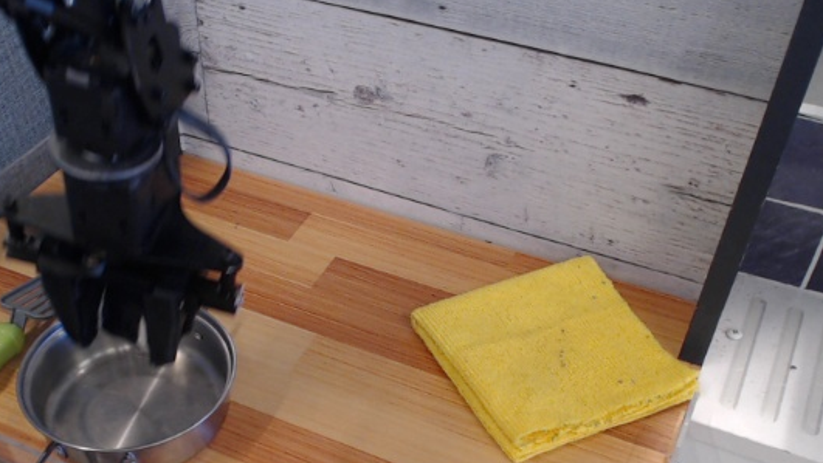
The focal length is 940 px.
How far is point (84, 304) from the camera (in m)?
0.41
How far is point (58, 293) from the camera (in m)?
0.39
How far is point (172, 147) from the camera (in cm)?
37.4
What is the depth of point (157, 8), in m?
0.30
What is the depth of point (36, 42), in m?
0.32
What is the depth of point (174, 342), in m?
0.40
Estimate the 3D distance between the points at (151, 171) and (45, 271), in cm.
7.5
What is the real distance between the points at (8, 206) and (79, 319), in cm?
5.6
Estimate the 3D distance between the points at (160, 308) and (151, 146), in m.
0.07
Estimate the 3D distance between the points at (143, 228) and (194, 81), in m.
0.06
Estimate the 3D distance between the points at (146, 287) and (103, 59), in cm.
10.3
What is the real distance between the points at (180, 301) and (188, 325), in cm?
4.6
